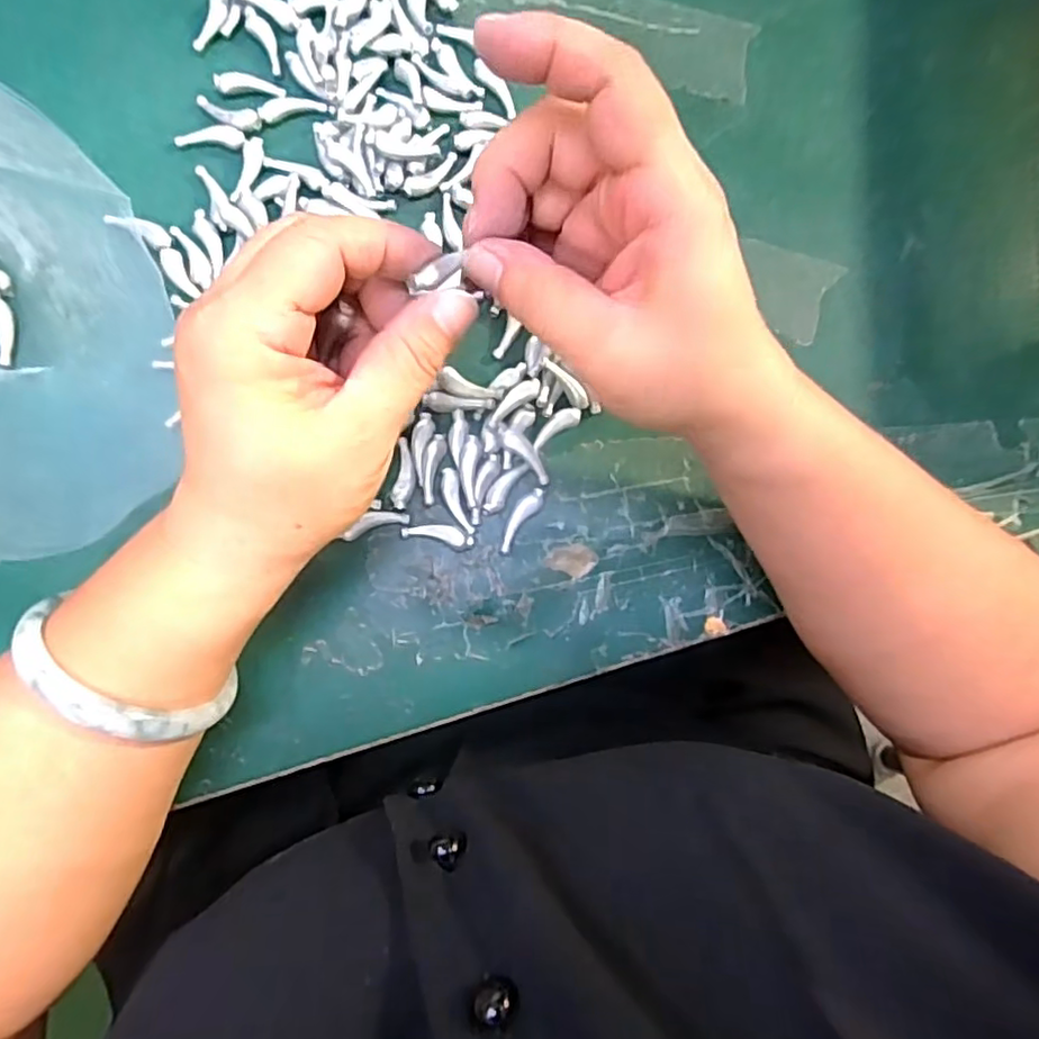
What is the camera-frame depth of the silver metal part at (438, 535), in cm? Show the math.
Edge pixels: (403, 527), (473, 543)
Physical size across the line of sight ≈ 3.0 cm
Size in the image = √((473 − 403)² + (543 − 527)²) = 72 px
Focal length ≈ 680 px
Depth = focal length × physical size ÷ size in the image = 680 × 3.0 ÷ 72 = 28.3 cm
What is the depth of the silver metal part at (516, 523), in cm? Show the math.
Edge pixels: (543, 491), (500, 550)
Physical size across the line of sight ≈ 3.1 cm
Size in the image = √((543 − 500)² + (550 − 491)²) = 73 px
Depth = focal length × physical size ÷ size in the image = 680 × 3.1 ÷ 73 = 28.9 cm
